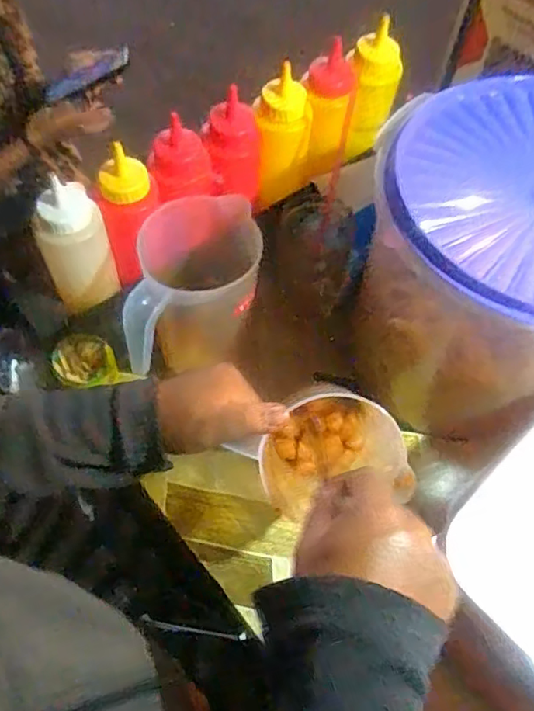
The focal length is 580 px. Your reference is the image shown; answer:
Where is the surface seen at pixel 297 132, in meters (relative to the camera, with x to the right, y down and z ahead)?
(0.026, -0.204, 0.617)

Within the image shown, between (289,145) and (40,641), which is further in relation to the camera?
(289,145)

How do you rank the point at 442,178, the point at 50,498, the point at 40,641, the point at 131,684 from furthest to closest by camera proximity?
the point at 442,178 > the point at 50,498 > the point at 131,684 > the point at 40,641

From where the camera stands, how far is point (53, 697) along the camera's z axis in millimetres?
259

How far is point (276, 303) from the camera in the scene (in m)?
0.623

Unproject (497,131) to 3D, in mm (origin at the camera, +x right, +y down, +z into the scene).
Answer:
(178, -166, 513)

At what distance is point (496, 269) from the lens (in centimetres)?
43.1

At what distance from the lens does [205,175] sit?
566 mm

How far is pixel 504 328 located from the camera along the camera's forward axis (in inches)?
19.86

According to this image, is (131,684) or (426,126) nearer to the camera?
(131,684)

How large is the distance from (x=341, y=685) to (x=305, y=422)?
0.292 meters

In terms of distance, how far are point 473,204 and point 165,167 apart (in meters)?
0.267

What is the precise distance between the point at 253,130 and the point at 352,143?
151 mm

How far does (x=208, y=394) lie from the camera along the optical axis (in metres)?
0.432

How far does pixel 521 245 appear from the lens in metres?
0.448

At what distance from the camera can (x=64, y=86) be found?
110.1 cm

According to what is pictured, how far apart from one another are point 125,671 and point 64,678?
50mm

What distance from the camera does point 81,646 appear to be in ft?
0.978

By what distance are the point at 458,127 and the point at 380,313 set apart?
151mm

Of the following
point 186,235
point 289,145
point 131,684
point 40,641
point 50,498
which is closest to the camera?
point 40,641

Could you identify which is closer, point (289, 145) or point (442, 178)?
point (442, 178)

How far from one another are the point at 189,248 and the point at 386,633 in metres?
0.398

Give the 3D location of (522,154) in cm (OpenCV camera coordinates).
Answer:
(19.5, -14.6, 50.2)
